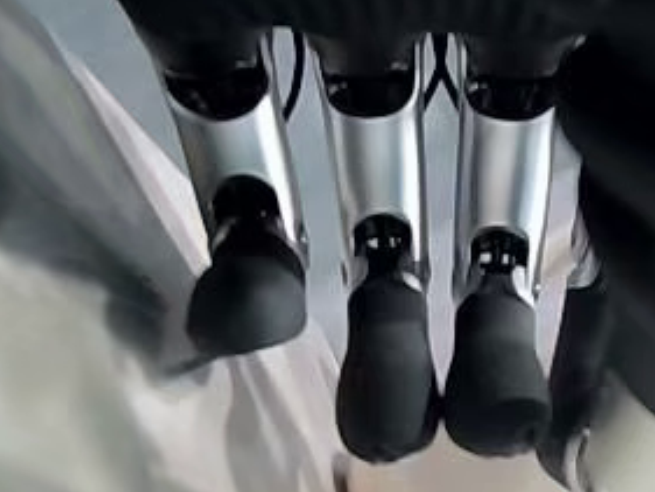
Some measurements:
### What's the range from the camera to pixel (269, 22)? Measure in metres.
It's roughly 0.093 m from the lens.

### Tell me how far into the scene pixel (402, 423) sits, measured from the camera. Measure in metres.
The depth is 0.130 m.

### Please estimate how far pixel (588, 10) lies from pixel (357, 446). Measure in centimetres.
approx 8.8 cm

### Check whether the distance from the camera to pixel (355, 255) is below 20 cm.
Yes.

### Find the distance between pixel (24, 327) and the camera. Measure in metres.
The depth is 0.102 m.

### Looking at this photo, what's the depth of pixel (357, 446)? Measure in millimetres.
Around 129 mm.

